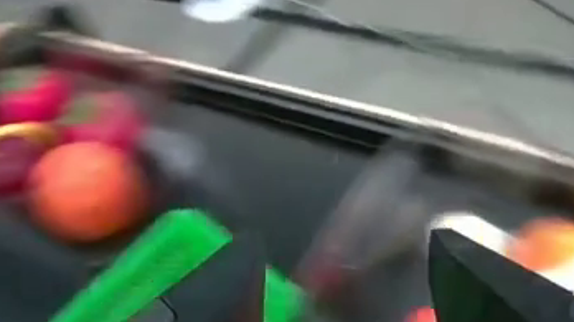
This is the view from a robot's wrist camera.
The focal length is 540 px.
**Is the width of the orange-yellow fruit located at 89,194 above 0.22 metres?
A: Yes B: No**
B

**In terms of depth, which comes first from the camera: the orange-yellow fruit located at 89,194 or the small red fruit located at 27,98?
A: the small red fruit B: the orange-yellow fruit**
B

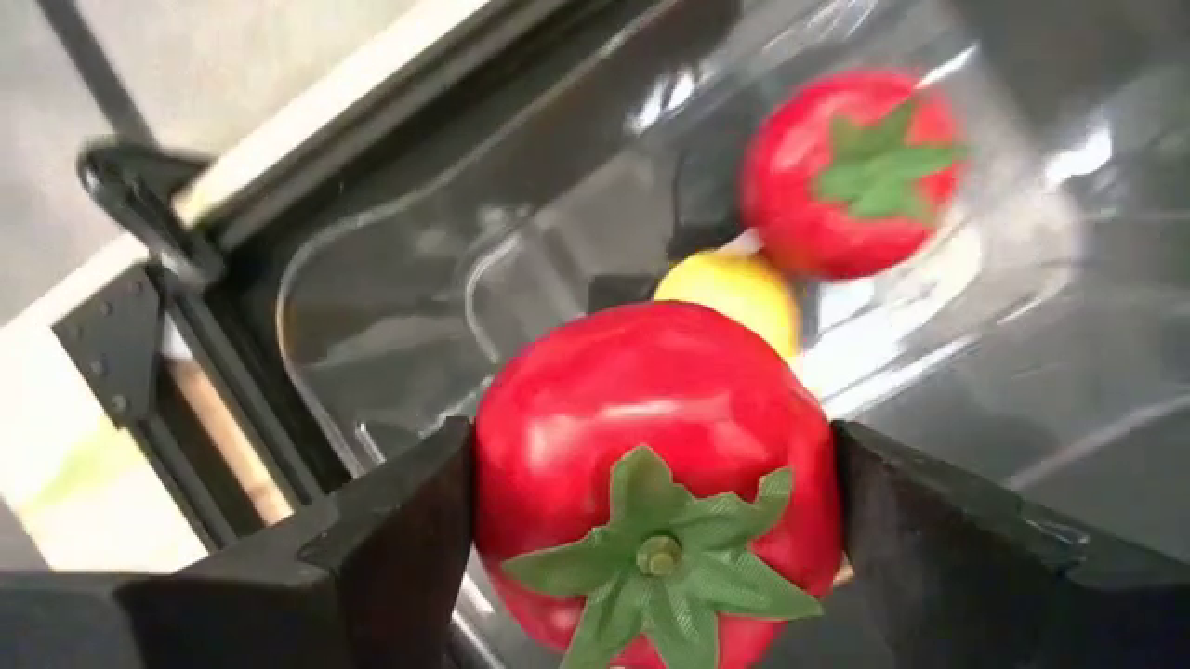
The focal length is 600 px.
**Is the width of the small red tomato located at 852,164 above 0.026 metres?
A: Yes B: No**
A

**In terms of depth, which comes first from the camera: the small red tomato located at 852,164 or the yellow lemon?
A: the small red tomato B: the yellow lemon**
A

